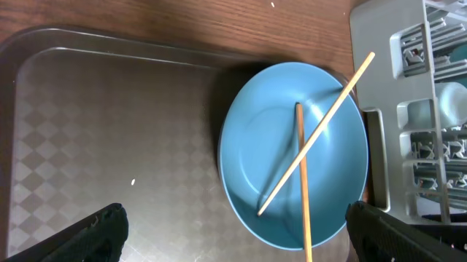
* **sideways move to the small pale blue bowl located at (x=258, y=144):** Right 2.8 centimeters.
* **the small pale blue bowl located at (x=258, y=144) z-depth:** 28.7 centimeters.
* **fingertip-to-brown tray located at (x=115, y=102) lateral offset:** Left 11.5 centimeters.
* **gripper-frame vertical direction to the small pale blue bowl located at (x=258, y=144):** Down.
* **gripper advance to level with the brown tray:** 14.6 centimeters.
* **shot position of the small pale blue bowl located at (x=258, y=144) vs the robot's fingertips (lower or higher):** Higher.
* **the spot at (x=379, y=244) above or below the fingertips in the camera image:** Below.
